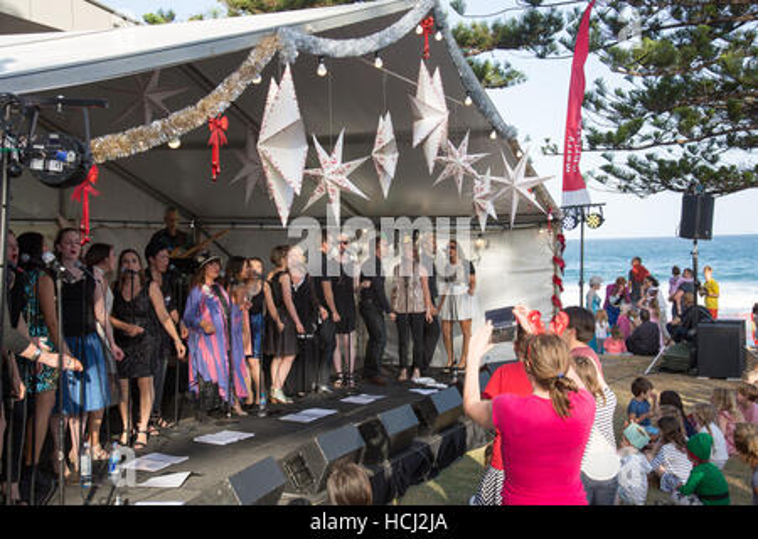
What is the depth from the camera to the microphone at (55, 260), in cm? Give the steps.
Edge pixels: (46, 251), (61, 272)
Real span parallel to the image plane ≈ 11.4 cm
Span in the image = √((61 - 46)² + (272 - 251)²) = 26 px
Focal length ≈ 740 px
Depth = focal length × real span / span in the image = 740 × 11.4 / 26 = 324.5 cm
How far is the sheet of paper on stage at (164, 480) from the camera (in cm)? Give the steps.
Edge pixels: (137, 485), (188, 478)
Real span parallel to the image plane ≈ 30.2 cm
Span in the image = √((188 - 137)² + (485 - 478)²) = 51 px
Depth = focal length × real span / span in the image = 740 × 30.2 / 51 = 438.2 cm
